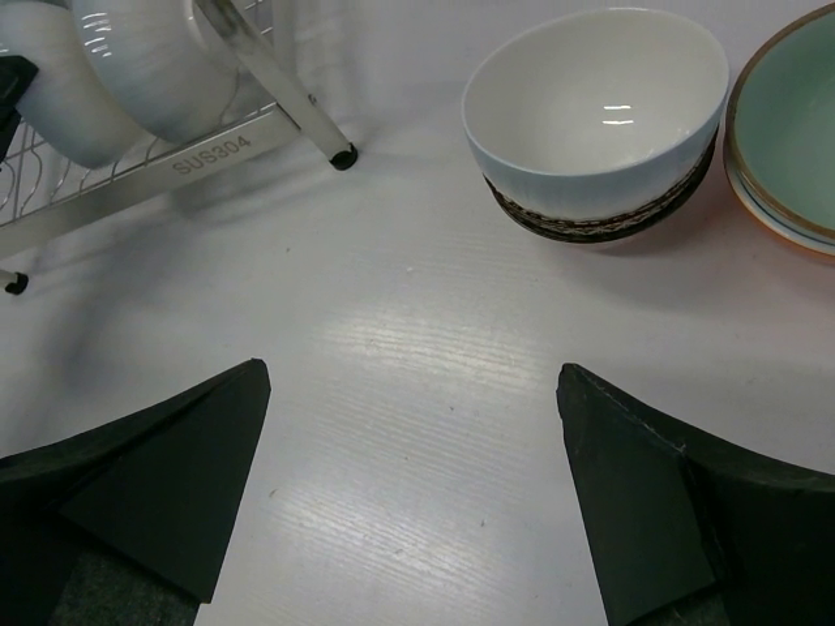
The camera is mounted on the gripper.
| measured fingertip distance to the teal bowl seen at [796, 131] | 10.5 in |
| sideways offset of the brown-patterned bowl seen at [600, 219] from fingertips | right 3.3 in |
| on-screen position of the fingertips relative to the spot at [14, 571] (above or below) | above |
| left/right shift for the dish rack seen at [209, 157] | left 6.2 in |
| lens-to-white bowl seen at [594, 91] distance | 10.4 in |
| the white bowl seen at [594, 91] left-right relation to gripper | right |
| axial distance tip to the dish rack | 9.6 in |
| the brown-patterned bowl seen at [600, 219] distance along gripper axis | 4.1 in |
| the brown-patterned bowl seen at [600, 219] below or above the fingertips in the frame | above |
